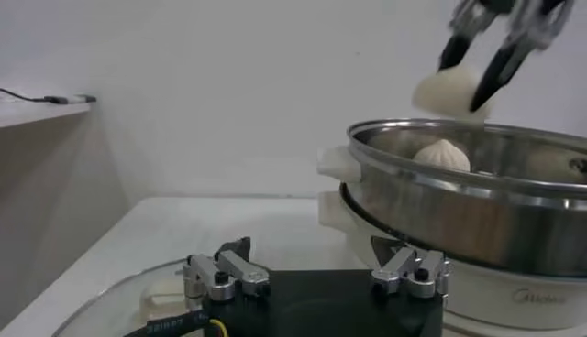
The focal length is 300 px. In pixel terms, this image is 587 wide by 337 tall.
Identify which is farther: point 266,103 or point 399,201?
point 266,103

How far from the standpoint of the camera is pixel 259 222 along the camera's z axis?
58.3 cm

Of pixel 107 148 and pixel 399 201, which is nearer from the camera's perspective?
pixel 399 201

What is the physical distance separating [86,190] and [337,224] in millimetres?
626

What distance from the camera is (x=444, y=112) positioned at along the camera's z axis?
306 millimetres

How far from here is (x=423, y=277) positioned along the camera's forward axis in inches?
6.09

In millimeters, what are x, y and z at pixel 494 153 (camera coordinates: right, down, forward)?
(288, -26, 433)

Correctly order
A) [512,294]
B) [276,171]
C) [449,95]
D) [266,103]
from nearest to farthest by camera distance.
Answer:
1. [512,294]
2. [449,95]
3. [266,103]
4. [276,171]

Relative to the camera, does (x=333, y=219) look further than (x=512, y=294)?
Yes

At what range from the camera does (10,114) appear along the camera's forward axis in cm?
44.9

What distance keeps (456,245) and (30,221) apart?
87.5cm

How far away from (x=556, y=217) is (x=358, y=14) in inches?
20.09

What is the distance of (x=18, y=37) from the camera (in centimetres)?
57.8

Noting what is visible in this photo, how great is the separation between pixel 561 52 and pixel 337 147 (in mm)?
614

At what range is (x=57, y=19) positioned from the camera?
570 millimetres

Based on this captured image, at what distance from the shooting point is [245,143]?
0.659 metres

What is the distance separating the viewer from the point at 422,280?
0.502ft

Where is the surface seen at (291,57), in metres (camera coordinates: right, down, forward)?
(-0.011, -0.230, 0.607)

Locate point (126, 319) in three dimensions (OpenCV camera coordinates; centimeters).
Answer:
(-20.3, 17.6, 35.5)

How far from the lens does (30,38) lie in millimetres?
579

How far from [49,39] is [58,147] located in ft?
0.713

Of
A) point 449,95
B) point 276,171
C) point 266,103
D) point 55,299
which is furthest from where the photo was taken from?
point 276,171

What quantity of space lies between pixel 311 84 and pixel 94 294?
51.0 cm
